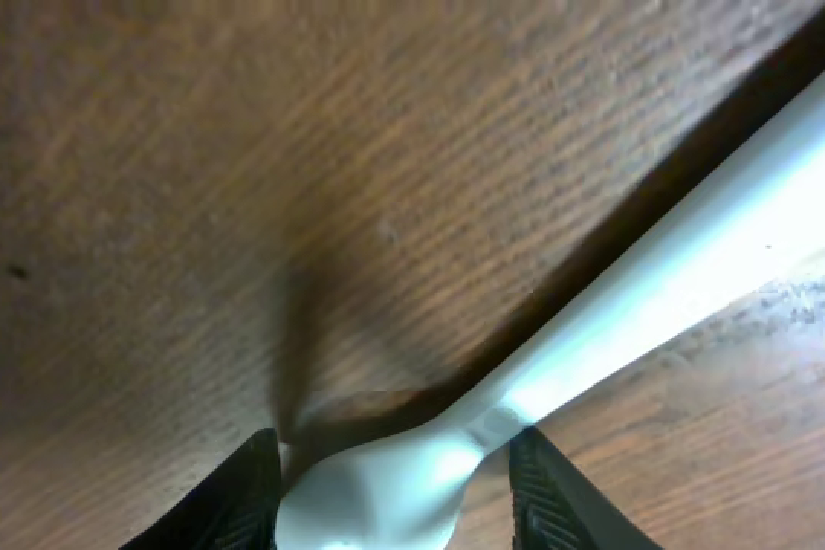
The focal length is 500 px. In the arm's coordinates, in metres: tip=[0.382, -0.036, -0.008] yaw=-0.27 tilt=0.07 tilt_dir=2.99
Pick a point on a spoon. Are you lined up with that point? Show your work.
Spoon: at (786, 197)
Where the gripper would land: (381, 455)
Gap right in the picture ≈ 0.055 m
Gap up in the picture ≈ 0.053 m
Picture right, in the arm's axes = (cos(yaw), sin(yaw)) = (cos(-0.27), sin(-0.27)) = (0.964, -0.267)
Picture up, in the arm's axes = (-sin(yaw), cos(yaw)) = (0.267, 0.964)
Move = gap right × picture right + gap up × picture up = 0.055 × (0.964, -0.267) + 0.053 × (0.267, 0.964) = (0.067, 0.036) m
New position = tip + move = (0.382, -0.036) + (0.067, 0.036) = (0.449, 0.000) m
Length of the move = √(0.067² + 0.036²) = 0.076 m
Lined up (within 0.02 m)? 0.076 ≥ 0.02, so no
